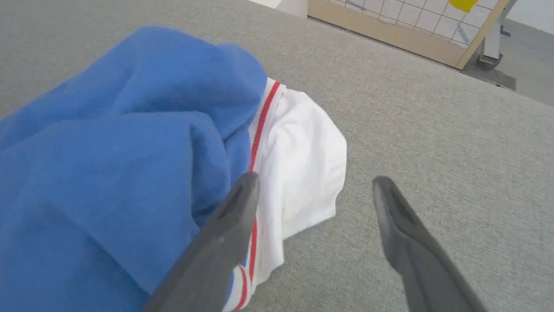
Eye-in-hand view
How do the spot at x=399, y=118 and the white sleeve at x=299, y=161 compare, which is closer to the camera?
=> white sleeve at x=299, y=161
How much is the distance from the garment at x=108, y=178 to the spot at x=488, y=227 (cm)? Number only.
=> 22.6
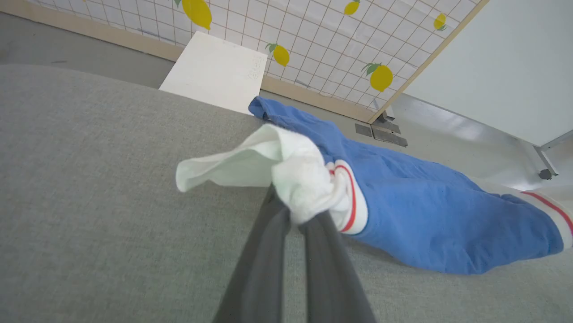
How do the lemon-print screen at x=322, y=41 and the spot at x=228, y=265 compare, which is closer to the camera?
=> spot at x=228, y=265
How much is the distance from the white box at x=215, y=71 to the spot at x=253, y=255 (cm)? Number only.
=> 59.7
